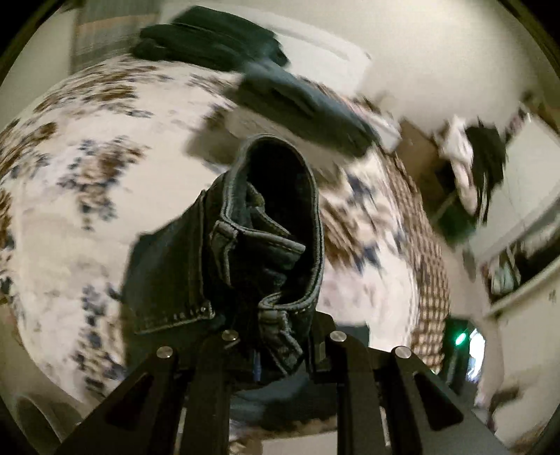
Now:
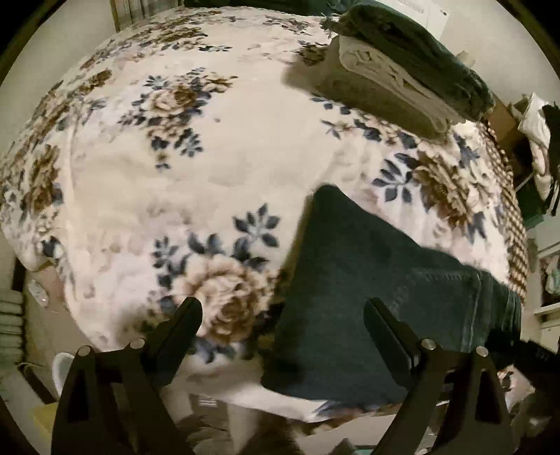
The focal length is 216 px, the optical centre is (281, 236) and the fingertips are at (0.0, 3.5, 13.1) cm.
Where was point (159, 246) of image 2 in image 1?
[86, 292]
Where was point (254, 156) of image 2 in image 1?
[153, 223]
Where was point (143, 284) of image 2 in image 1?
[76, 322]
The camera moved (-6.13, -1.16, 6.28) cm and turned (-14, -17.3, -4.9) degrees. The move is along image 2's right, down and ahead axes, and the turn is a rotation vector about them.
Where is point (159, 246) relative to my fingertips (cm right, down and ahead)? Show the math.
Same point in image 1: (86, 292)
Lens distortion: too large to triangulate
Depth ≈ 20.6 cm
Right of the camera ≈ -13.1 cm
Down from the camera ≈ 1.1 cm
Offset = (right, down, depth) − fingertips = (-13.1, 1.1, 20.6) − (0.0, 3.5, 13.1) = (-13.1, -2.4, 7.5) cm
Between the fingers? no
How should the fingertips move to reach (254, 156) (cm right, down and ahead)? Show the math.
Same point in image 1: (153, 223)
Lens distortion: too large to triangulate
Depth ≈ 23.2 cm
Right of the camera ≈ -3.0 cm
Down from the camera ≈ -9.1 cm
Offset = (right, down, depth) − fingertips = (-3.0, -9.1, 23.2) − (0.0, 3.5, 13.1) = (-3.0, -12.6, 10.1) cm
Between the fingers? no
